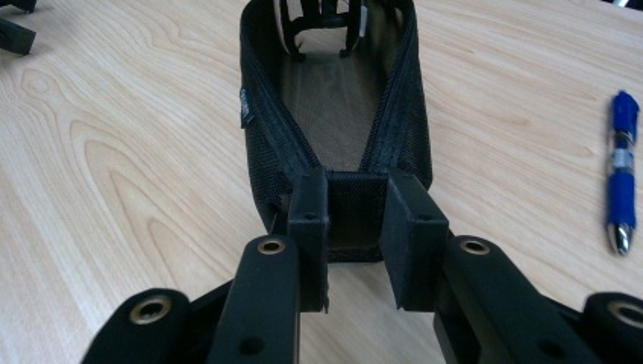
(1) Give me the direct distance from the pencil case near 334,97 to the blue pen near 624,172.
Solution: It comes to 7.2 inches.
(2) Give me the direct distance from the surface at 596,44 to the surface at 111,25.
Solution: It comes to 18.1 inches.
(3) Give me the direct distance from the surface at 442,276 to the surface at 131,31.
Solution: It comes to 14.3 inches.
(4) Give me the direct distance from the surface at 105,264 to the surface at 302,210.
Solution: It comes to 5.5 inches.
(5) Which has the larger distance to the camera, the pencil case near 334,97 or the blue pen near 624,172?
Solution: The pencil case is more distant.
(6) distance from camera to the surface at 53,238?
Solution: Its depth is about 6.9 inches.
